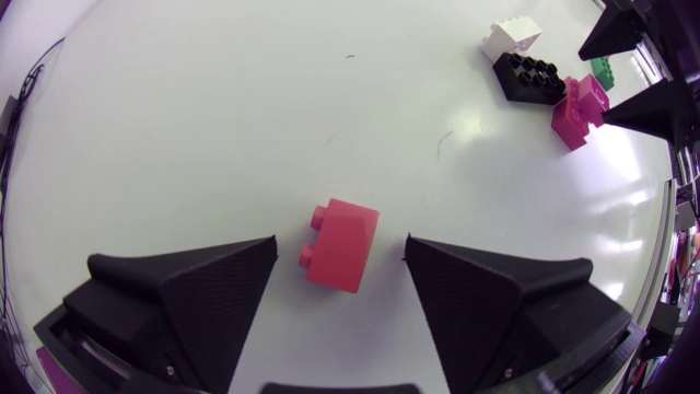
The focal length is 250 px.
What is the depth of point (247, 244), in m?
0.09
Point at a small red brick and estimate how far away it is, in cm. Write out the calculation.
Location: (341, 245)
Endpoints: (325, 286), (349, 203)
Span in the image = √((349 − 325)² + (286 − 203)²) = 86 px
True span ≈ 3.1 cm
Depth = focal length × true span / span in the image = 250 × 3.1 / 86 = 9.0 cm
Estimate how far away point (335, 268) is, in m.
0.08
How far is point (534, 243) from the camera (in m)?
0.12
